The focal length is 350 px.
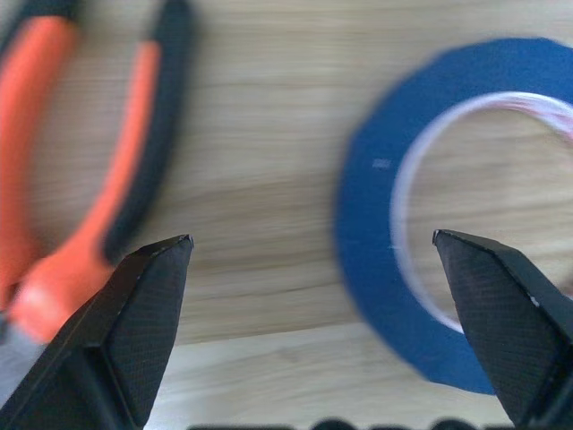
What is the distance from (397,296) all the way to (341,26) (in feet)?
0.32

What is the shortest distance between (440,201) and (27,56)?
137mm

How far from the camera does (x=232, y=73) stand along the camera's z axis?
0.381 ft

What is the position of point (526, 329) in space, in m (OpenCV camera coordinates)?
(0.047, 0.022, 0.066)

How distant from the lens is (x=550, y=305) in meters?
0.06

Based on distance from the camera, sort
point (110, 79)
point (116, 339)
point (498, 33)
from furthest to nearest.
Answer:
point (498, 33), point (110, 79), point (116, 339)

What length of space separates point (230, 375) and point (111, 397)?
6.4 cm

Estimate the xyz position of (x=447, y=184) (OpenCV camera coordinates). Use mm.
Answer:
(61, -11, 127)

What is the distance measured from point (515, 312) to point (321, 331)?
0.07m

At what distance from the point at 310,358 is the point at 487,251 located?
7.1 centimetres

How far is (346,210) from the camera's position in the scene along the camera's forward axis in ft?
0.40

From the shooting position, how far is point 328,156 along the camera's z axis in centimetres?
12.1

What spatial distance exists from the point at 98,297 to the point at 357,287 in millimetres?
83

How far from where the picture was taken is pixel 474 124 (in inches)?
5.08

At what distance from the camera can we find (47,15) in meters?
0.10

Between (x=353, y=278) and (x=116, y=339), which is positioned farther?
(x=353, y=278)

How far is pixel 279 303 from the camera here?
121mm

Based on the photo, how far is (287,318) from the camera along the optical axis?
122 millimetres

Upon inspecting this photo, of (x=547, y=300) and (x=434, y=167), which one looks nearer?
(x=547, y=300)

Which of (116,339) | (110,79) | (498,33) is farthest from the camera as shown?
(498,33)

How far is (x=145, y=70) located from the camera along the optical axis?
103 mm

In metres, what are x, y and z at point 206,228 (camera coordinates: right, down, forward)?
(-0.025, 0.004, 0.116)
